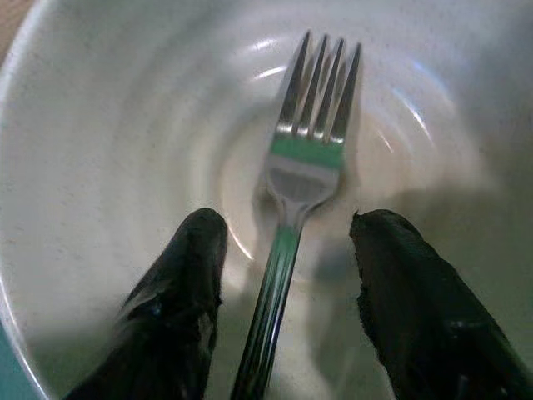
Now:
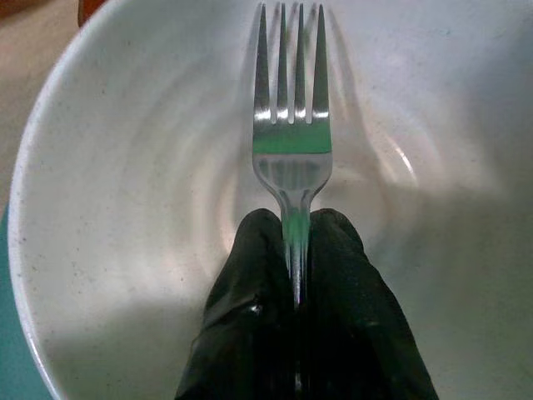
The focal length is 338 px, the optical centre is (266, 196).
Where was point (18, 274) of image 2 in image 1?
out of view
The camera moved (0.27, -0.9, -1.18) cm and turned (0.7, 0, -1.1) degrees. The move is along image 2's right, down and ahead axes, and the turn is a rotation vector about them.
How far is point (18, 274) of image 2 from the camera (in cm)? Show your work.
Same point in image 1: out of view, so can't triangulate
Depth by eye: about 8.1 cm
